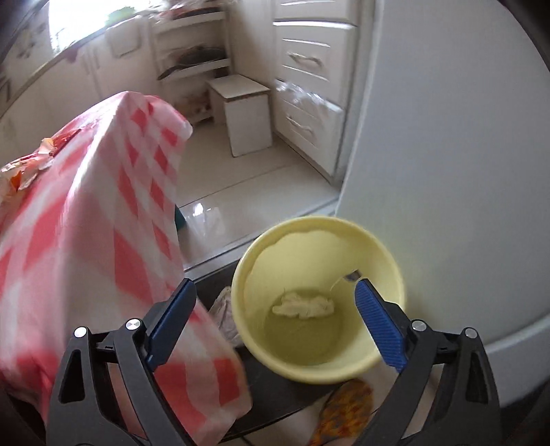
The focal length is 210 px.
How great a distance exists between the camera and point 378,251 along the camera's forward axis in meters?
0.256

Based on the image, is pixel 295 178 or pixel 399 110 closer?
pixel 399 110

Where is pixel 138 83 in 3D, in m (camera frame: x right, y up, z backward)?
(-0.782, 0.811, -0.822)

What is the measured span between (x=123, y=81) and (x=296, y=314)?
138.9 cm

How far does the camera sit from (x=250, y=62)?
720mm

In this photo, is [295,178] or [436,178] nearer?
[436,178]

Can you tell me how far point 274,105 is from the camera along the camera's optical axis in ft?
2.370

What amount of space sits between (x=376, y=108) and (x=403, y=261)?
0.229 m

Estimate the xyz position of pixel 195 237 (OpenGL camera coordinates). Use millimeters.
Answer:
(-235, -42, -603)

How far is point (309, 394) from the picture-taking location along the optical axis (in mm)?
336

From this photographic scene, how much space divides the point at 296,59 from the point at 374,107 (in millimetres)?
425

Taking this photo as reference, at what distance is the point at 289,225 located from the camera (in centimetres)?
30.1

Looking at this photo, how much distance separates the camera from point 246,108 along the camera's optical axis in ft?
2.269

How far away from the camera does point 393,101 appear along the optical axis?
188mm

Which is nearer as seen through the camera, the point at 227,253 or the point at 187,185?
the point at 227,253

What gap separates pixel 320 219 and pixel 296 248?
0.062 metres

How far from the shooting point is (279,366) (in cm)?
18.8
